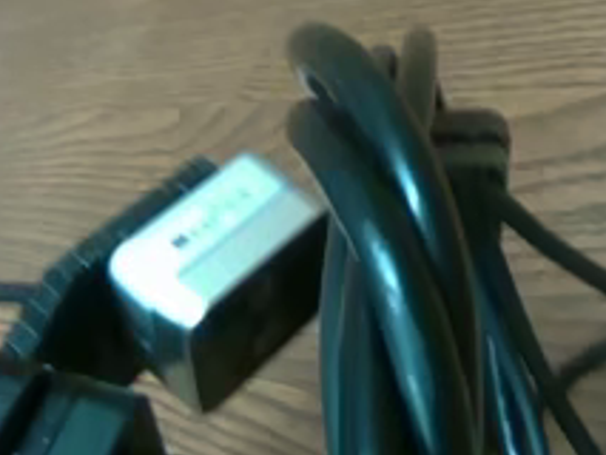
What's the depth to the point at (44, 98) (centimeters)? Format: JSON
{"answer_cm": 63.4}
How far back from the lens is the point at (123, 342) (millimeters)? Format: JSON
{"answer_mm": 195}
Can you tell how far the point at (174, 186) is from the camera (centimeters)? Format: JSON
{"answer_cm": 19.8}
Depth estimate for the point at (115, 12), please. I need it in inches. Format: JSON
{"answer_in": 23.9}
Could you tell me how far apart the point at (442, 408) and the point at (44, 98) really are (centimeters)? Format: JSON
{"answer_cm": 59.8}
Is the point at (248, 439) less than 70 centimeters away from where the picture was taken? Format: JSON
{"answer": true}
